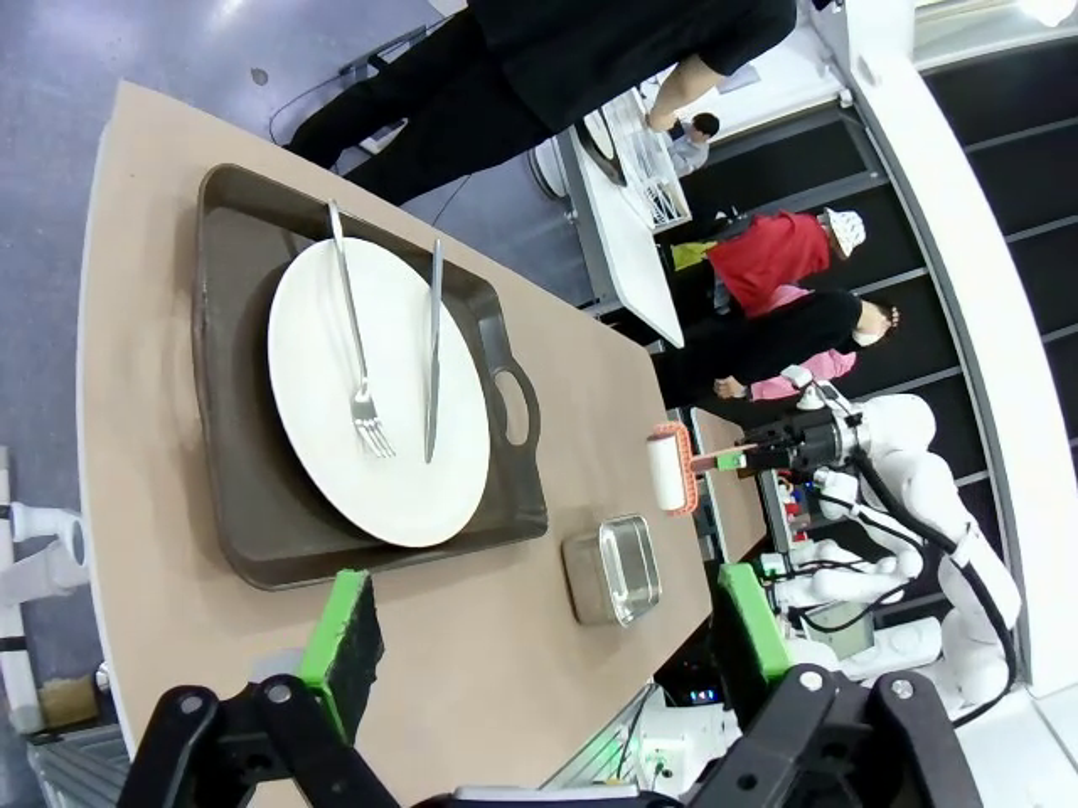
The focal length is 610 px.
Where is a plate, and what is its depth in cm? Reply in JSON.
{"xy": [379, 396], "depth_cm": 47.7}
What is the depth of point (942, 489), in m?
0.704
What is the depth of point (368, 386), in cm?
45.6
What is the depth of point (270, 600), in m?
0.341
